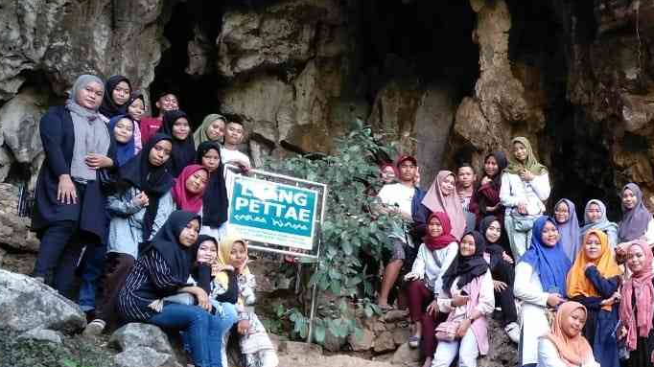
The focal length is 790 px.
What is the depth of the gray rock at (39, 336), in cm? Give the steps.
Opposite edges: (21, 333), (62, 339)
True size ~ 23.5 cm
Size in the image = sqrt((62 - 21)**2 + (339 - 333)**2) = 41 px
Depth = focal length * true size / size in the image = 790 * 23.5 / 41 = 452.8 cm
